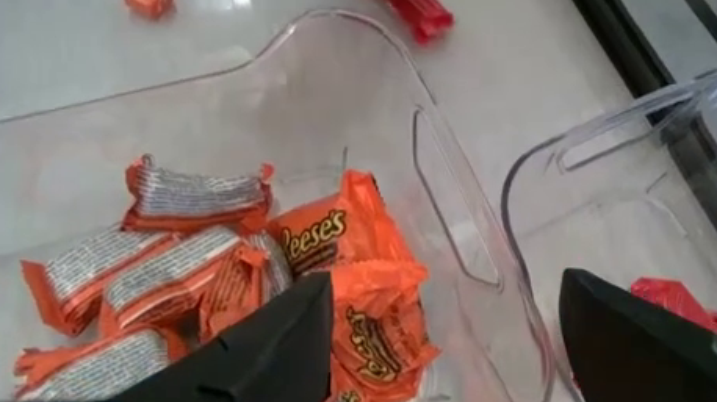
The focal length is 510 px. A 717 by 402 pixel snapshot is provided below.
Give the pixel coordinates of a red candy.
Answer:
[689, 310]

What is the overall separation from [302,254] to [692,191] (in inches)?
9.53

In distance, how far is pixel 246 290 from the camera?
8.72 inches

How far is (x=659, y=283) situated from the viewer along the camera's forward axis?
249 millimetres

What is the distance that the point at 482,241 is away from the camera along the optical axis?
7.09 inches

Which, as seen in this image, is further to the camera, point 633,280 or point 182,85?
point 182,85

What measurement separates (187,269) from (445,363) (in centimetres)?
13.0

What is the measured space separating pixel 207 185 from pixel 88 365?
87 millimetres

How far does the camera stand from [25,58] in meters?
0.311

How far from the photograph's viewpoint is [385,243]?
0.223 metres

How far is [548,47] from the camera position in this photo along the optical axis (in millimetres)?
340

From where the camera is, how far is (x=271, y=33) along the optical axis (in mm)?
330

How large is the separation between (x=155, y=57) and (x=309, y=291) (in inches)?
10.60

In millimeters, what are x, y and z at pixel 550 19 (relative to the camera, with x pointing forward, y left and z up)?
(351, -136, 128)

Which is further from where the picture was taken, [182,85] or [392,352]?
[182,85]

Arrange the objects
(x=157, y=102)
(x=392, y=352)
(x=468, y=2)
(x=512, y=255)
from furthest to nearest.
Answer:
1. (x=468, y=2)
2. (x=157, y=102)
3. (x=392, y=352)
4. (x=512, y=255)

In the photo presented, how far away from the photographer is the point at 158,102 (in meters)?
0.304

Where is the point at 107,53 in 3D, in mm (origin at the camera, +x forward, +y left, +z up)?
(316, 147, 87)
